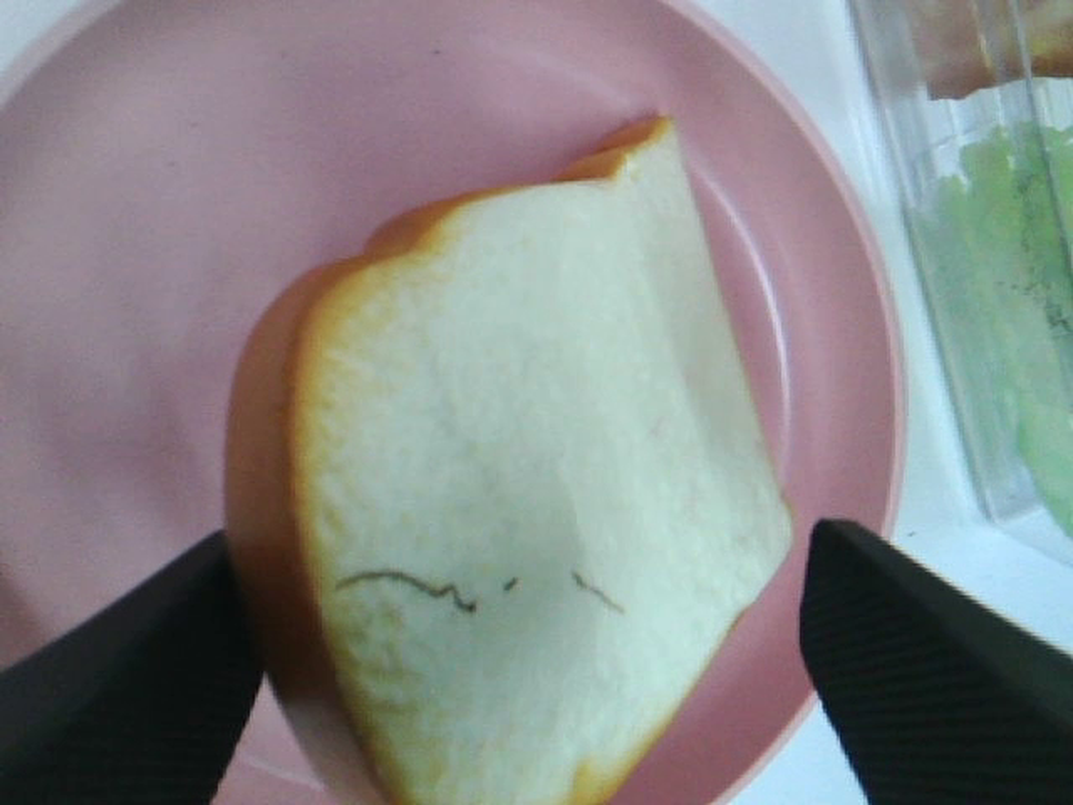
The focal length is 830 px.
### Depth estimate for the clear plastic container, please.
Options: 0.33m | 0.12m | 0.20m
0.20m

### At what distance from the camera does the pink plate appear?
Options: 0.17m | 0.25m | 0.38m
0.17m

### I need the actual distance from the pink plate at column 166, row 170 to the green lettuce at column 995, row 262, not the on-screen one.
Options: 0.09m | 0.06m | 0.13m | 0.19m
0.19m

